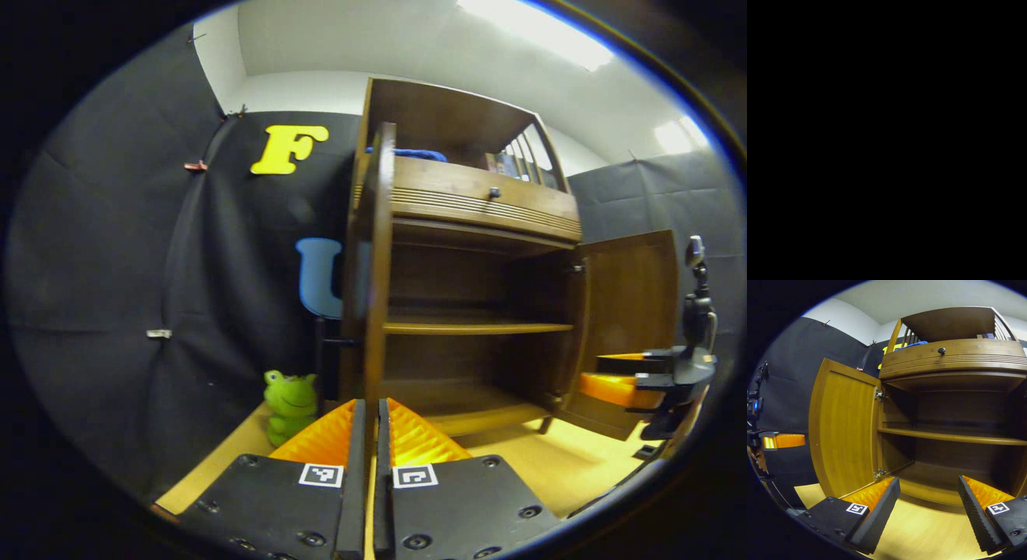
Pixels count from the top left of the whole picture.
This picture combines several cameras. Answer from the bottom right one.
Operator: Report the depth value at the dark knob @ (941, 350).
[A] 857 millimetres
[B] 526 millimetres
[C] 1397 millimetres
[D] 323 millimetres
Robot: D
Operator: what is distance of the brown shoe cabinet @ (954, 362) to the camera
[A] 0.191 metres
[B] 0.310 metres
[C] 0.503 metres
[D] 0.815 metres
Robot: B
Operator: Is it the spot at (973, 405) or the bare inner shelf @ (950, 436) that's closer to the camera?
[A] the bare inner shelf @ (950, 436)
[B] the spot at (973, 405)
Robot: A
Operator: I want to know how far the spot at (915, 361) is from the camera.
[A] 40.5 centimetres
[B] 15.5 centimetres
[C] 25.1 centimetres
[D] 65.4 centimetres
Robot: A
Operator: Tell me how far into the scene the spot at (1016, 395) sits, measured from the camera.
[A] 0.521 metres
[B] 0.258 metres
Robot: B
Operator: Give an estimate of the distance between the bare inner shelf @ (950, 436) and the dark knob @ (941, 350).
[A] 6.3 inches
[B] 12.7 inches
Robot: B
